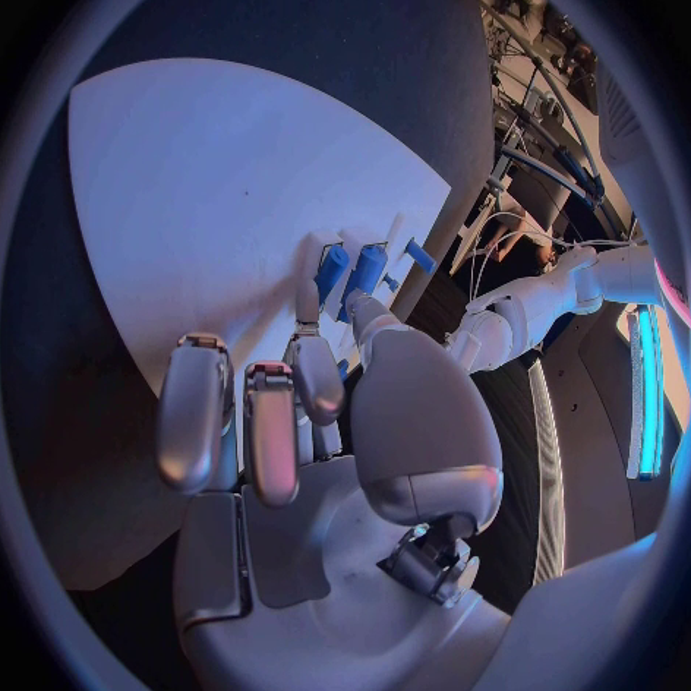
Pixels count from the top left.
quick q: the surface at <362, 275> under 30 centimeters from the cam? Yes
quick q: the surface at <292, 226> under 4.2 centimeters from the cam? No
quick q: the surface at <234, 343> under 30 centimeters from the cam? Yes
quick q: the surface at <232, 183> under 4 centimeters from the cam? No
quick q: the surface at <328, 148> under 5 centimeters from the cam? No
quick q: the surface at <397, 207> under 8 centimeters from the cam? No
Tell me how far into the scene the surface at <192, 302> sits, measured from the camera. [cm] About 7.6 centimeters
Could you work out the distance between the surface at <397, 207> and the surface at <362, 275>, in cm? About 8.1 centimeters
